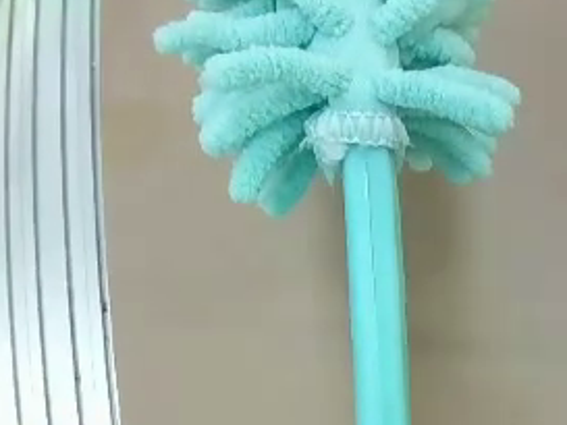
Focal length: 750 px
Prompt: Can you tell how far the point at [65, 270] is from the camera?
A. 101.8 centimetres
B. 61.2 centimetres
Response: B

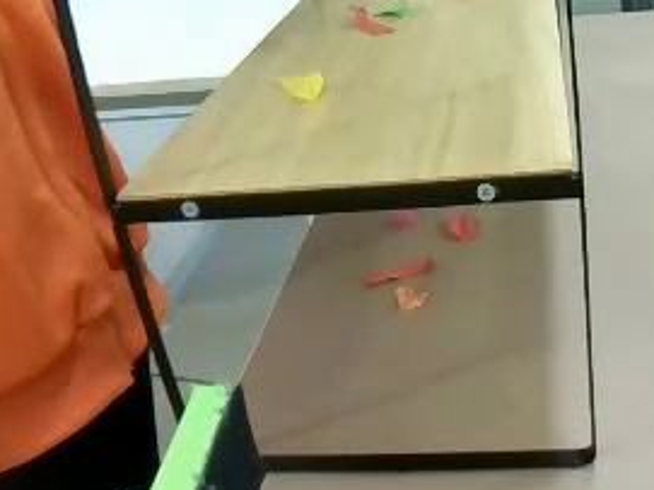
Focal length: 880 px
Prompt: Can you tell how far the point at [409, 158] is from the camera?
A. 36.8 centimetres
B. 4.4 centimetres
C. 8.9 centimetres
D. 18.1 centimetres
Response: A

